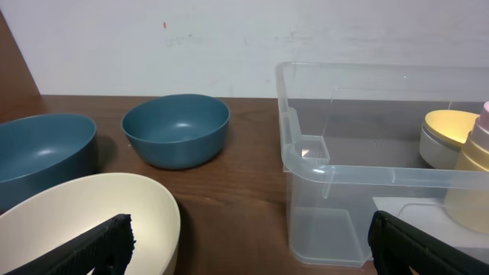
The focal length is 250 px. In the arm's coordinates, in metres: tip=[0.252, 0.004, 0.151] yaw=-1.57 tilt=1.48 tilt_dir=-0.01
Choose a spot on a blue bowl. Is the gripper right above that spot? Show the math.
Blue bowl: at (176, 125)
Where the gripper would land: below the image
Offset right in the image ≈ -0.127 m
Offset up in the image ≈ 0.352 m
Image right, in the arm's axes = (cos(yaw), sin(yaw)) = (cos(-1.57), sin(-1.57)) = (0.001, -1.000)
Image up, in the arm's axes = (-sin(yaw), cos(yaw)) = (1.000, 0.001)
Move = offset right × image right + offset up × image up = -0.127 × (0.001, -1.000) + 0.352 × (1.000, 0.001) = (0.352, 0.127) m
Goal = tip + move = (0.252, 0.004) + (0.352, 0.127) = (0.604, 0.131) m
Length of the move = √(0.352² + 0.127²) = 0.374 m
Lined up (within 0.02 m)? 0.374 ≥ 0.02, so no
